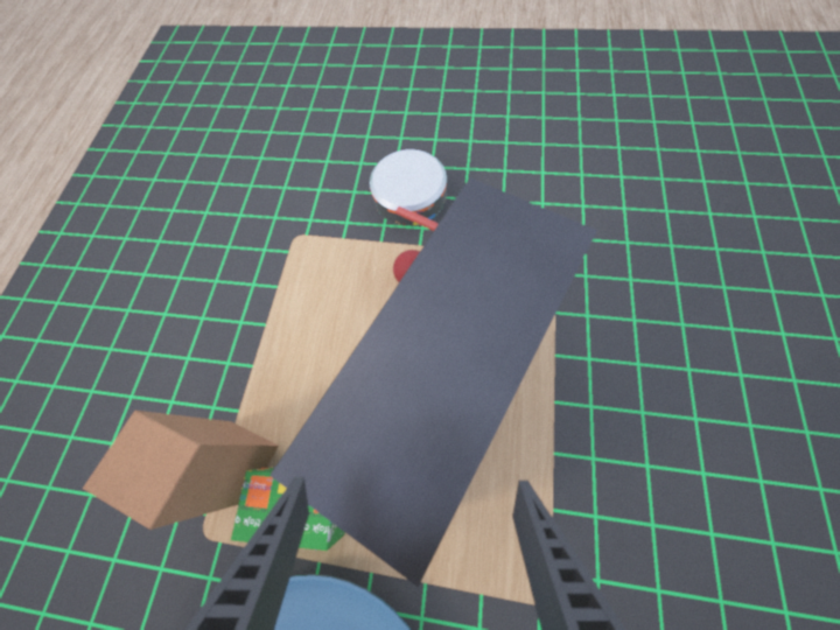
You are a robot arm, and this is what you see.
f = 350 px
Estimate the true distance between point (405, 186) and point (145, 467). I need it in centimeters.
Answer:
Approximately 32 cm
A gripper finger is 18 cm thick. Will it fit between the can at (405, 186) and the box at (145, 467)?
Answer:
Yep
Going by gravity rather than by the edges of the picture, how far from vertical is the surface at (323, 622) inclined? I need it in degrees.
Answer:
Approximately 90 deg
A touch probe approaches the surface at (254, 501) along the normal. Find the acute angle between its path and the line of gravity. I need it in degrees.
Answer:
Approximately 0 deg
